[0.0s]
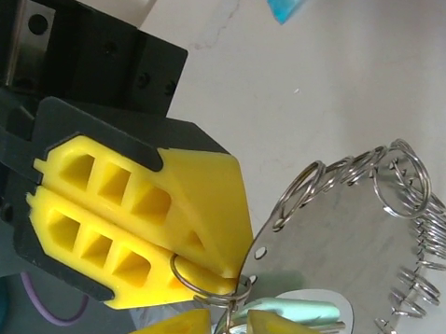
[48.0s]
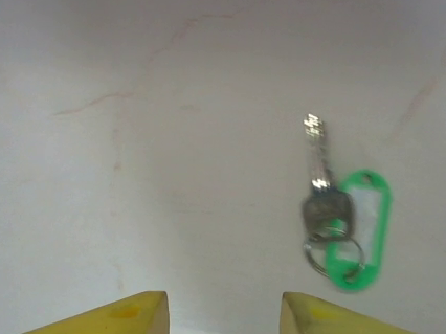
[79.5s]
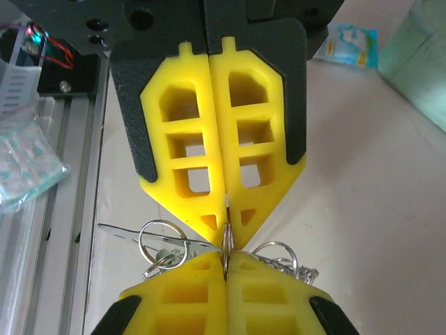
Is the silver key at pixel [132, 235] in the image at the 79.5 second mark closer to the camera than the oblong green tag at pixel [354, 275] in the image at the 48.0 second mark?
no
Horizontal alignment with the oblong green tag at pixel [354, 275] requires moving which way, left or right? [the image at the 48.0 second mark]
right
